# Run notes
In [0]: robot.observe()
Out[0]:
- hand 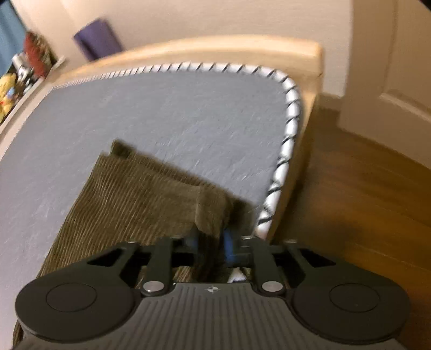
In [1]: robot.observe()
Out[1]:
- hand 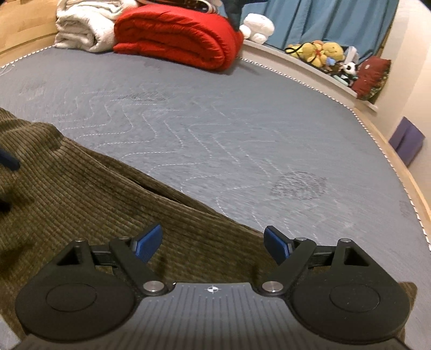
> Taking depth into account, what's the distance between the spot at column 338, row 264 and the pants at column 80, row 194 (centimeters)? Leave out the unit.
26.3
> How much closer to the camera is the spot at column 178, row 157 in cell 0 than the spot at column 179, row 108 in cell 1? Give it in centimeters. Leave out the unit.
20.1
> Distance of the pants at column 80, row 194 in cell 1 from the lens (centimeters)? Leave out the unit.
21.2
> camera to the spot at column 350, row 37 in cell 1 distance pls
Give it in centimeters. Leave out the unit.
122.5
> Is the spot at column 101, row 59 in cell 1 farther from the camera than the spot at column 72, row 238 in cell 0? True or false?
True.
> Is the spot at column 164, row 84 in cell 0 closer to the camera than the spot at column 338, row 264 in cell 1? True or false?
False.
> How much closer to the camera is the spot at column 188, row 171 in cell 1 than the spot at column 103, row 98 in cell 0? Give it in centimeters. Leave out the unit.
14.1
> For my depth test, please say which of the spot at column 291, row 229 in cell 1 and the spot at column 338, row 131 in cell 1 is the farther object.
spot at column 338, row 131 in cell 1
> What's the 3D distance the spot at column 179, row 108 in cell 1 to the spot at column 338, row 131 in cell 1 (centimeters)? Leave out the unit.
61.6
